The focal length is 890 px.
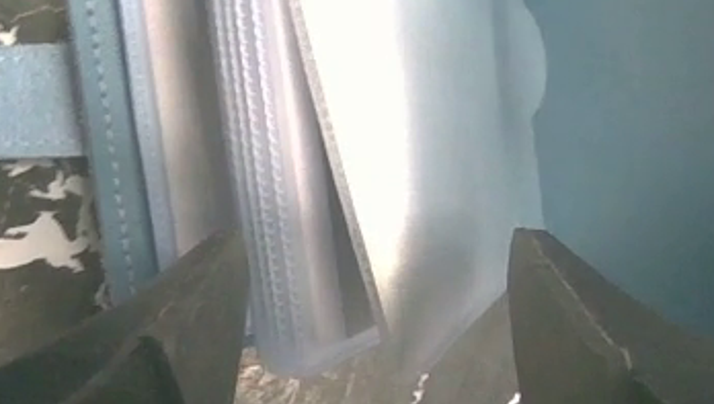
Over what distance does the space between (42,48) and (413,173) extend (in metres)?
0.07

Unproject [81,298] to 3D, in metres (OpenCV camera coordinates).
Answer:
(-0.054, 0.019, 0.179)

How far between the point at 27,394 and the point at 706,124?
9.7 cm

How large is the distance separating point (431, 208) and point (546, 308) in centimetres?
4.2

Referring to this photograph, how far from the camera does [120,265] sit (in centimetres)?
16.6

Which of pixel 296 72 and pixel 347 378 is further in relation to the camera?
pixel 347 378

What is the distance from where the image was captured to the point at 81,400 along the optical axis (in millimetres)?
79

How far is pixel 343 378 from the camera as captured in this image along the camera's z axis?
20.0 centimetres

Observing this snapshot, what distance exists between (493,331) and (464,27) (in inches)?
3.19

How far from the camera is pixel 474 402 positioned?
21.1cm

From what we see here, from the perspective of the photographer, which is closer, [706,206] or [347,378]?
[706,206]

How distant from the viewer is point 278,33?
13.9 cm

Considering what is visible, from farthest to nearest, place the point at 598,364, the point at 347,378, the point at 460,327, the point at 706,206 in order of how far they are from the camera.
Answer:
1. the point at 347,378
2. the point at 460,327
3. the point at 706,206
4. the point at 598,364

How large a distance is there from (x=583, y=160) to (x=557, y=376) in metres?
0.06

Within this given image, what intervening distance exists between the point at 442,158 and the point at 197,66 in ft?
0.15

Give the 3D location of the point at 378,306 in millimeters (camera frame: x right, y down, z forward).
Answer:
(4, 17, 146)

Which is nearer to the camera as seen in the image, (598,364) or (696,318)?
(598,364)

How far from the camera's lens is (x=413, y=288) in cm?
14.9

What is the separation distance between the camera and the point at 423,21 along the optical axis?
15.1 centimetres

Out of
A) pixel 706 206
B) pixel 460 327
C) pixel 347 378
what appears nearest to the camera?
pixel 706 206

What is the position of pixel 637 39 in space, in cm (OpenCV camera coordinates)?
(4.4, -2.5, 13.7)

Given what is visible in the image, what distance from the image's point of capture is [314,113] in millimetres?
144

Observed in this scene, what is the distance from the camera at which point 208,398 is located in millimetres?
118
